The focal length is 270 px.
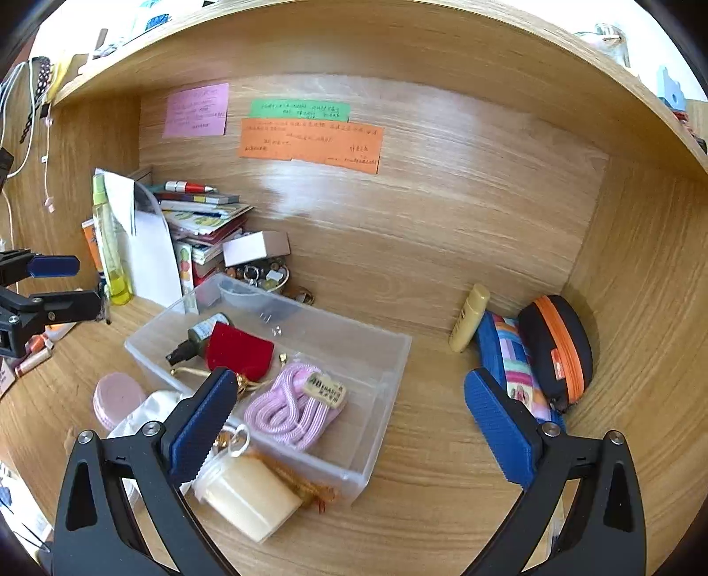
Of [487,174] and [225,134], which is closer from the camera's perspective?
[487,174]

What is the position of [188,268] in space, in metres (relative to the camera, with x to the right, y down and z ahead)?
(-0.221, -0.035, 0.327)

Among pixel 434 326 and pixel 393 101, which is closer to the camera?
pixel 393 101

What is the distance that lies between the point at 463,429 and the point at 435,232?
254mm

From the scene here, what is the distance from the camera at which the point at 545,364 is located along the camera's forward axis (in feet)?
0.796

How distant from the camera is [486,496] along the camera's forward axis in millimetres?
196

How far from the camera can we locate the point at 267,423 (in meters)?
0.224

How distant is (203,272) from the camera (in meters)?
0.345

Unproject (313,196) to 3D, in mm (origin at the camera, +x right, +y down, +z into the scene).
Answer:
(-50, -136, 364)

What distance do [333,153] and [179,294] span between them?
0.293 m

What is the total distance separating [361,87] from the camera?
26.9cm

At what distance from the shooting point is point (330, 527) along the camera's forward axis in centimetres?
16.8

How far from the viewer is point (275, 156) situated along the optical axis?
1.126ft

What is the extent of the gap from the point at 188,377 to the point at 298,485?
18.6 centimetres

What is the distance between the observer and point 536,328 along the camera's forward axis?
0.922 feet

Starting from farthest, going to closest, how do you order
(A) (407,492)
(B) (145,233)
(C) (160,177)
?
(C) (160,177), (B) (145,233), (A) (407,492)

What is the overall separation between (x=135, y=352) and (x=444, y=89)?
0.445 meters

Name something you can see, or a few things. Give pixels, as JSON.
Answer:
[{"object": "clear plastic bin", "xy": [390, 363]}, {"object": "pink cord", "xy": [283, 408]}]
